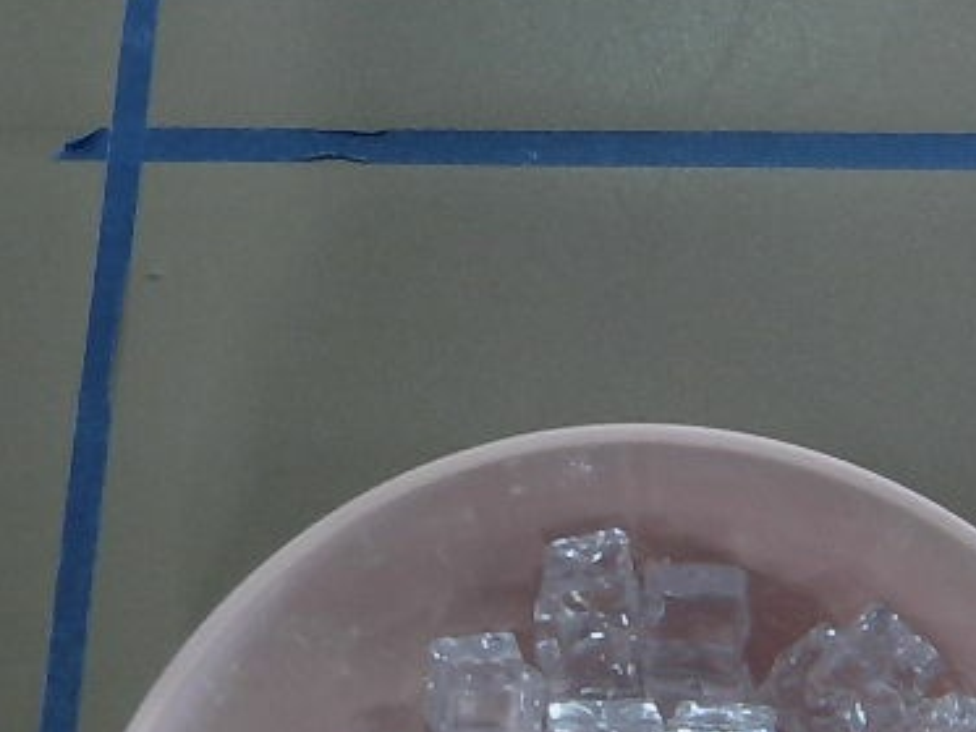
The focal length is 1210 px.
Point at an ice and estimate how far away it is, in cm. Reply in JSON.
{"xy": [590, 589], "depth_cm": 26.4}
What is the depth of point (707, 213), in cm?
32.5
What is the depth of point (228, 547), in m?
0.32
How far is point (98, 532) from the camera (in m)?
0.32
